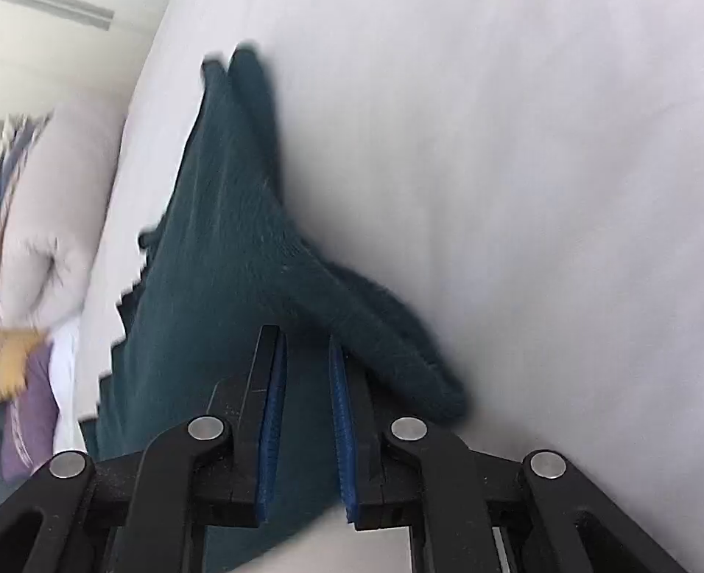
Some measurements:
distance camera the surface at (144, 556)
I need it in millimeters. 51 mm
Check whether the distance from the camera to the surface at (9, 537) is below 30 mm. Reply YES or NO. NO
Say the depth of the surface at (363, 491). I need it in millimeters. 75 mm
What distance separates the surface at (170, 537) from the surface at (459, 468)? I need it in millimeters. 49 mm
